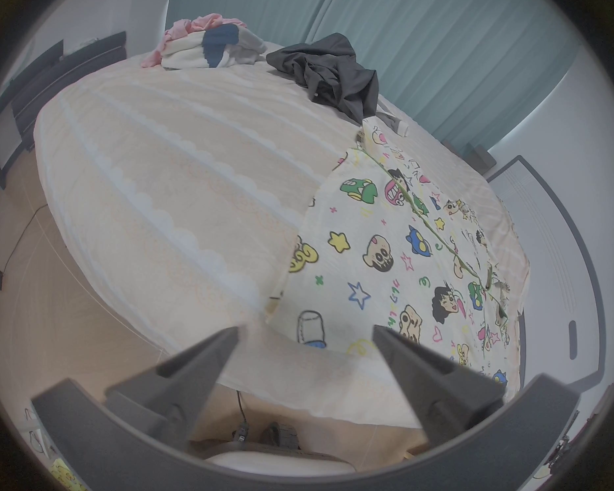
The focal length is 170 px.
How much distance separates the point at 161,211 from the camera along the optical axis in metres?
0.114

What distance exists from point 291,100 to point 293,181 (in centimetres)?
24.5

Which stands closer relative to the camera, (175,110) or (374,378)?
(374,378)

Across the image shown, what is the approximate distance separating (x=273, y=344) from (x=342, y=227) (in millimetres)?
121

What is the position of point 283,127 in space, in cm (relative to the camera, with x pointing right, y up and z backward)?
(-3.4, 17.7, -22.3)

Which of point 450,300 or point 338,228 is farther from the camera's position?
point 450,300

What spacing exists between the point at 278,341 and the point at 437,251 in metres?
0.258

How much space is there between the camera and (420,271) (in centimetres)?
19.3

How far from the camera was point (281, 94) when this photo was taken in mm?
283

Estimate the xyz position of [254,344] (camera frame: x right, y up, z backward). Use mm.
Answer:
(-38, -71, -109)

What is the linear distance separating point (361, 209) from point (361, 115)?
27.9cm

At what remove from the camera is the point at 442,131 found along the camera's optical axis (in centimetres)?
105.7

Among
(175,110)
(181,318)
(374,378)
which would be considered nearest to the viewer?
(181,318)

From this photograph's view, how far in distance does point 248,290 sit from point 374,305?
0.114 meters

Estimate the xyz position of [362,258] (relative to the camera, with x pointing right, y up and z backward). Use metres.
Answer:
(0.056, -0.013, -0.166)

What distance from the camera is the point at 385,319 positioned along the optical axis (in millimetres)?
150

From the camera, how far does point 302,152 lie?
21.0 cm

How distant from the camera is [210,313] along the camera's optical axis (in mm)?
106

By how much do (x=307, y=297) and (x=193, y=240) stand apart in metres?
0.100

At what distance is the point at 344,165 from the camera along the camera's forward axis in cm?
21.9

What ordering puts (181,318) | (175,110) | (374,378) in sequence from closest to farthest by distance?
(181,318) → (374,378) → (175,110)

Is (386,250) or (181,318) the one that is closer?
(181,318)

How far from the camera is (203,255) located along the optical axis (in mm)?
116
